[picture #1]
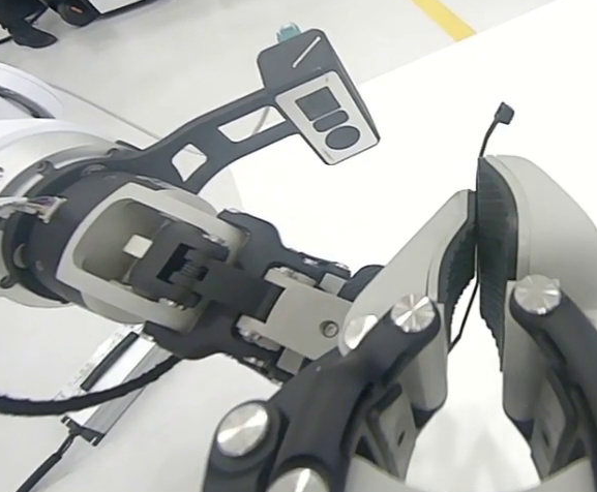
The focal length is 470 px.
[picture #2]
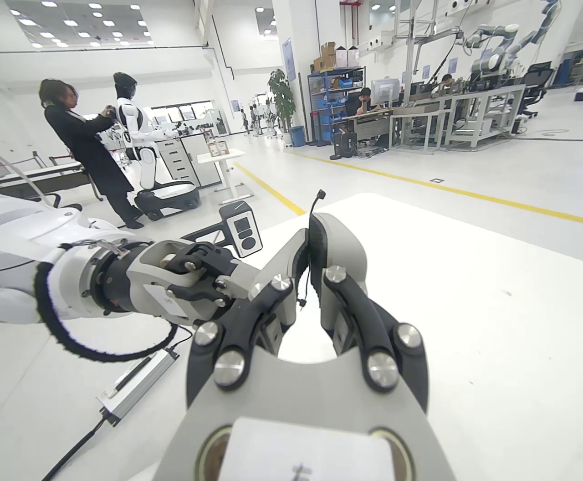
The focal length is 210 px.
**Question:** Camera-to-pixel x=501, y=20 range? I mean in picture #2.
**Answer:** Depth: 3.70 m.

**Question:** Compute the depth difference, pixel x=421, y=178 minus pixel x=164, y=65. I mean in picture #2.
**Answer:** Close to -2.76 m.

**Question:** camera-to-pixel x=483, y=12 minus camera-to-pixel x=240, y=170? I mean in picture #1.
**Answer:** Around 1.20 m deeper.

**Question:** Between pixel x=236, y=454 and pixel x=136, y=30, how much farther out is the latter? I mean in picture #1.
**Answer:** I'd say 2.67 m.

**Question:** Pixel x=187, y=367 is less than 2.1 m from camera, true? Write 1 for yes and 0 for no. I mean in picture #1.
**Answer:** 1

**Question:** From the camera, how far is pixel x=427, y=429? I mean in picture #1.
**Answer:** About 0.35 m from the camera.

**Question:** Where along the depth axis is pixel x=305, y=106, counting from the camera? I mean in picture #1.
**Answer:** About 0.24 m from the camera.

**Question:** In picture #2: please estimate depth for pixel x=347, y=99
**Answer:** 4.34 m.

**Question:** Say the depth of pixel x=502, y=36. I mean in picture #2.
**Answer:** It's roughly 2.84 m from the lens.

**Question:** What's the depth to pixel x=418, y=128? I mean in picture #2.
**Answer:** Around 4.00 m.

